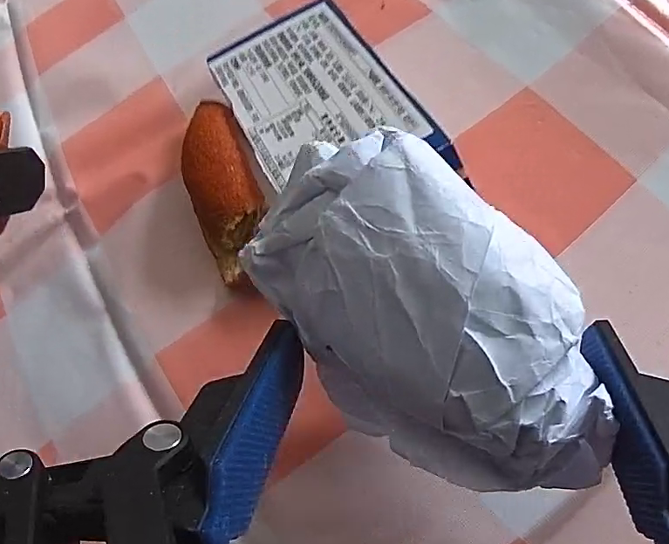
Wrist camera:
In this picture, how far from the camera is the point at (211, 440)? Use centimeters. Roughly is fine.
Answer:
8cm
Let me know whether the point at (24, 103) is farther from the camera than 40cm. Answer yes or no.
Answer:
no
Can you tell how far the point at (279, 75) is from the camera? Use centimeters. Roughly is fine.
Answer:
18cm
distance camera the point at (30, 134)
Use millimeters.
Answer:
222mm
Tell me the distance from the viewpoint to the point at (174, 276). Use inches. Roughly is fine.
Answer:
7in
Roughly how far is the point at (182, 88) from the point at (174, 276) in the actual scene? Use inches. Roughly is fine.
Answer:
3in
